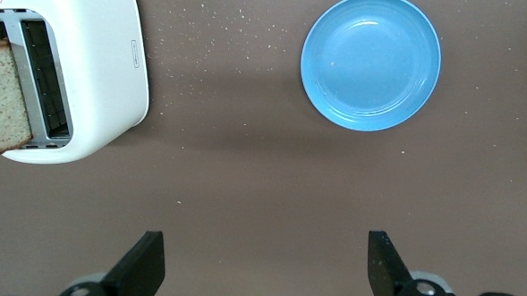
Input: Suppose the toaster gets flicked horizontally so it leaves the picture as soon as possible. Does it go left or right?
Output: left
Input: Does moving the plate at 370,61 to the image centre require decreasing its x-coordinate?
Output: yes
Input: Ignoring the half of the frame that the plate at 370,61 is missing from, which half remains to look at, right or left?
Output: right
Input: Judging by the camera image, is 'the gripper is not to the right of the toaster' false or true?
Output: false
